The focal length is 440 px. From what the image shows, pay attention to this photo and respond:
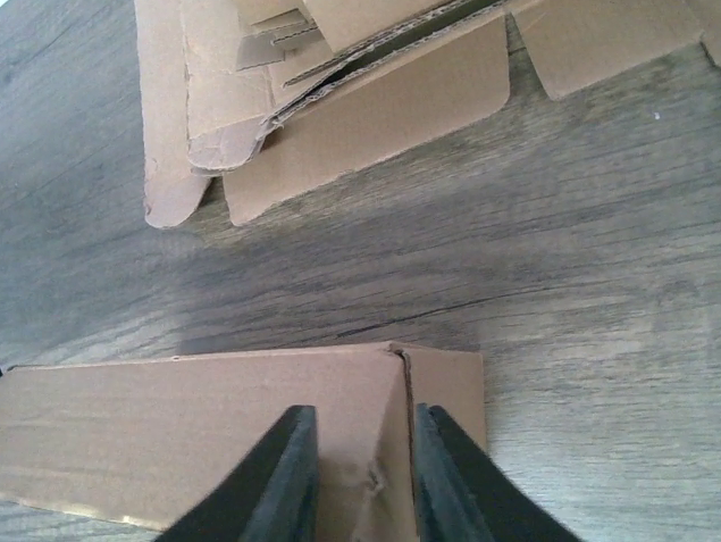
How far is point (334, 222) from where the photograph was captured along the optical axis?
235 millimetres

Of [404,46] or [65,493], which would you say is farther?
[404,46]

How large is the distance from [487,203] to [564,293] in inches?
2.02

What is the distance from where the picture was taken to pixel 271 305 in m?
0.24

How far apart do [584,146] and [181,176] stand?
23.3 centimetres

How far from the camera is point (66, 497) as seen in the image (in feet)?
0.40

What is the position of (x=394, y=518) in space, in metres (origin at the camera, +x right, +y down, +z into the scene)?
(0.007, 0.052, 0.093)

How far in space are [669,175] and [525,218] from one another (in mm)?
55

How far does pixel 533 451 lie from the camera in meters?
0.18

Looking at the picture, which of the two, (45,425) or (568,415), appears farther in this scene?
(568,415)

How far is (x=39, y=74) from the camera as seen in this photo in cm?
39.2

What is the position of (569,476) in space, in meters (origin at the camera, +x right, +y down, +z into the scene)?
(0.081, 0.080, 0.172)

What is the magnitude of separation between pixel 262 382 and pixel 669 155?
17.4 centimetres

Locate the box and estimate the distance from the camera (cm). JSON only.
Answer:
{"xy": [166, 419], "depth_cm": 12.6}

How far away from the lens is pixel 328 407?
108mm

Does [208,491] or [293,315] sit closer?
[208,491]

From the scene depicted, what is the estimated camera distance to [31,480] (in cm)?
13.4

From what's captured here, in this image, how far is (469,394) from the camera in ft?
0.55
